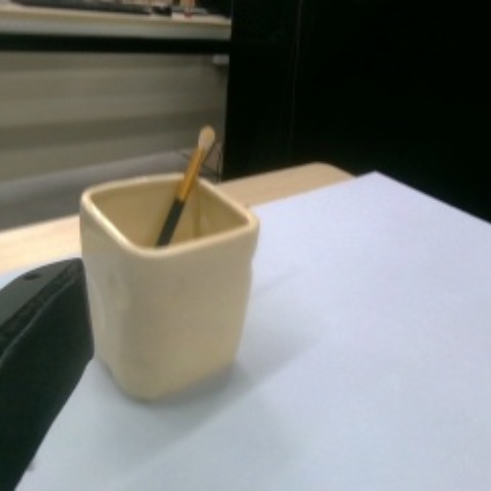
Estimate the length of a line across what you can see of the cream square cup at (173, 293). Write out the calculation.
Actual span ≈ 13.1 cm
Opposite edges: (166, 174), (180, 388)
Span in pixels = √((180 − 166)² + (388 − 174)²) = 214 px
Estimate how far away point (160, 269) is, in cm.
20.8
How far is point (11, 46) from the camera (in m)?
0.874
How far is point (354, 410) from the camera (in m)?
0.279
